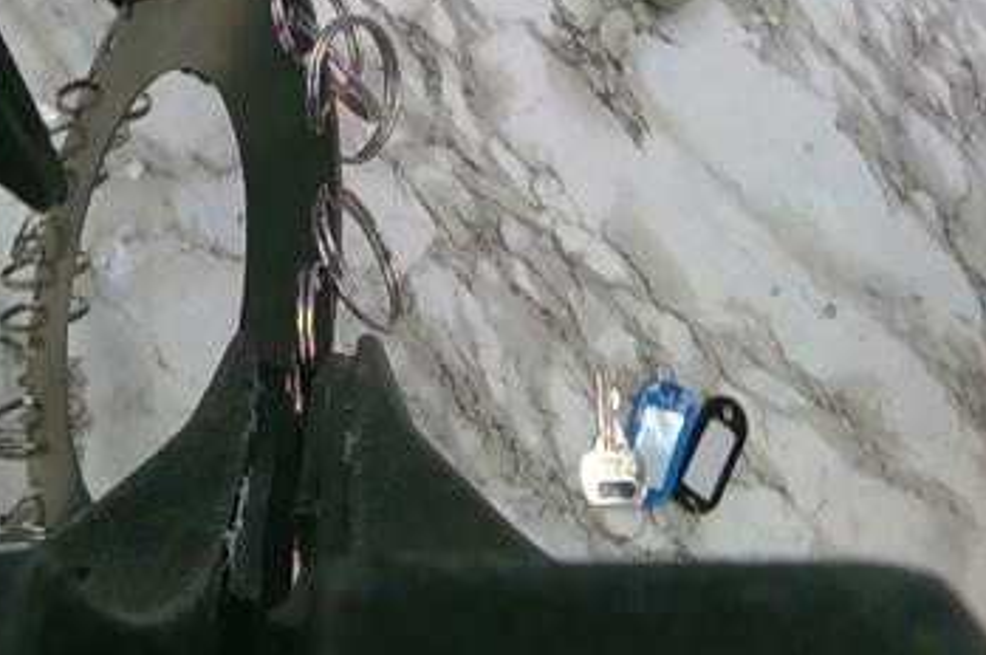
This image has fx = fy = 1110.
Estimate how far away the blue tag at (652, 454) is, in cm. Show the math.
Actual size ≈ 4.8 cm
Endpoints: (641, 505), (670, 381)
Size in the image = sqrt((670 - 641)^2 + (505 - 381)^2) = 127 px
Distance from the camera = focal length * actual size / size in the image = 1110 * 4.8 / 127 = 42.0 cm
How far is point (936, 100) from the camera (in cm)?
51.4
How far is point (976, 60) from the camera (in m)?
0.528
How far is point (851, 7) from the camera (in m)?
0.523
